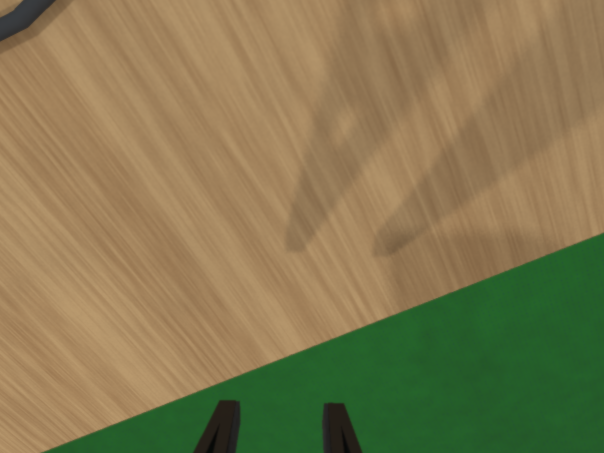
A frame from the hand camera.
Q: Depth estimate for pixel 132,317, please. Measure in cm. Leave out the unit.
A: 13.2
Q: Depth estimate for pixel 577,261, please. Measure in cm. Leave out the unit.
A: 101.9
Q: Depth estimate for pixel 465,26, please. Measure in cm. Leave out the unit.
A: 9.3
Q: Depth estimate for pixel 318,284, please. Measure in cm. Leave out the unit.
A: 12.5
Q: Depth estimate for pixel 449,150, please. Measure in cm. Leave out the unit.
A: 10.6
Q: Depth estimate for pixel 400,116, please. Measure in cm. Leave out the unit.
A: 10.2
